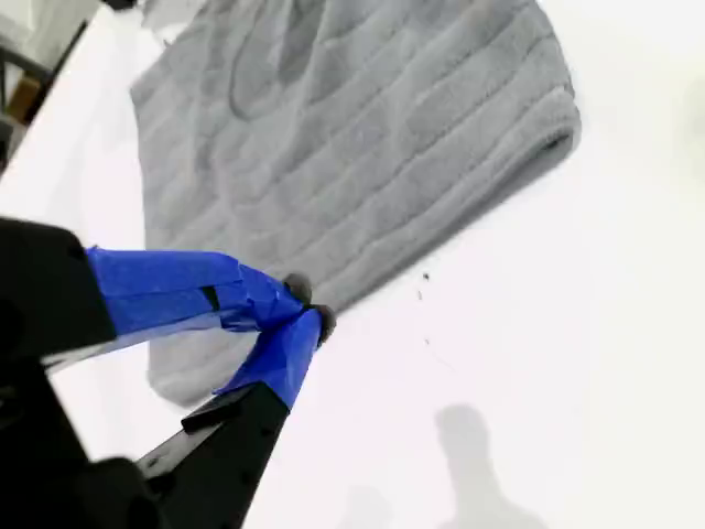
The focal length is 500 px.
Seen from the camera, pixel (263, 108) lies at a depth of 308 mm.
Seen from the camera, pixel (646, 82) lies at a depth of 172 mm.
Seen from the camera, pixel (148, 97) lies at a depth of 405 mm.
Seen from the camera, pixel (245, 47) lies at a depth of 336 mm.
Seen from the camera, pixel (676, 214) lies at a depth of 161 mm.
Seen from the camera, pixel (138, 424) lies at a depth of 308 mm.
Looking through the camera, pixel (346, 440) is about 223 mm away.
